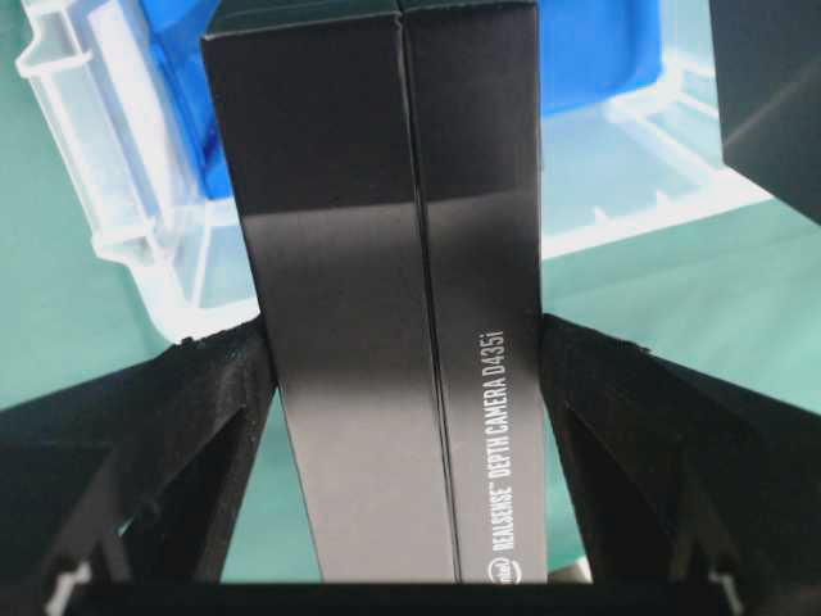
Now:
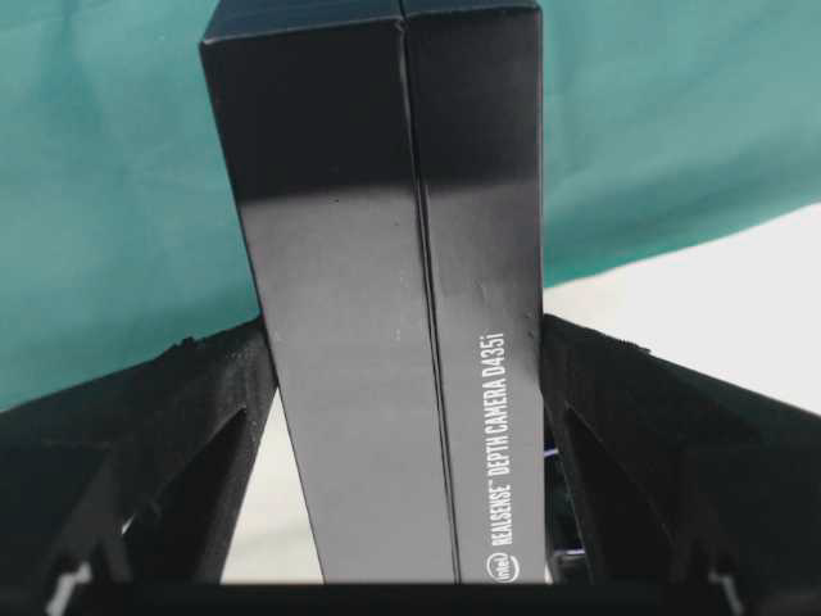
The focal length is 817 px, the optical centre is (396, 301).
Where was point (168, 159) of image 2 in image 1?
hidden
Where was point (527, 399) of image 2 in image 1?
moved
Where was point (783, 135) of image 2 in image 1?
hidden
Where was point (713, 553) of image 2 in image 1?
on the gripper
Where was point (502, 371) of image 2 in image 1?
moved
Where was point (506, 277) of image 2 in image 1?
moved
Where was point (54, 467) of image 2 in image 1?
on the gripper
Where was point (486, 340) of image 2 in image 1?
moved
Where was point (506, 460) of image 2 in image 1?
moved
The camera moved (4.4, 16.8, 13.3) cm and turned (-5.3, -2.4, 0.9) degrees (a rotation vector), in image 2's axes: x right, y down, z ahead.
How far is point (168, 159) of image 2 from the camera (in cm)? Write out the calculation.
Match in image 1: hidden, so can't triangulate
Depth ~ 47.6 cm
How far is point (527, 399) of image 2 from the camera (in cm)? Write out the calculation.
Match in image 1: it moved, so can't triangulate
Depth ~ 16.0 cm
